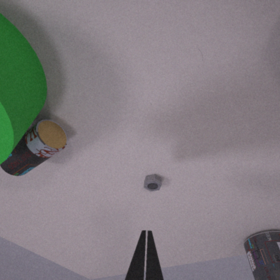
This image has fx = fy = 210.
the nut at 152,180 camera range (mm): 203
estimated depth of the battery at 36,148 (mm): 154
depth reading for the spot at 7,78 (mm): 109
